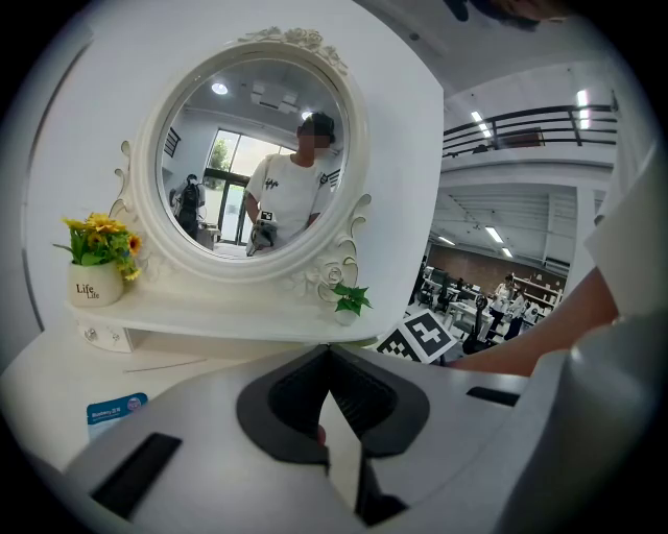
Tell me the distance between the camera and the point at column 275, row 272.
[A] 271.8 centimeters
[B] 67.6 centimeters
[C] 33.7 centimeters
[D] 135.5 centimeters
C
From the camera, how far is the point at column 392, row 174?
[A] 24.6 centimeters
[B] 14.0 centimeters
[C] 43.3 centimeters
[D] 76.3 centimeters
C
Based on this photo, what's the distance between the point at column 343, row 210 and the point at column 210, row 336?
[A] 27.0 centimeters
[B] 38.1 centimeters
[C] 19.1 centimeters
B
Distance of the point at column 284, row 203 from camera < 60 centimeters?
[A] Yes
[B] No
A
Guess how far the point at column 343, row 210 is from the lens.
[A] 36.7 centimeters
[B] 67.8 centimeters
A
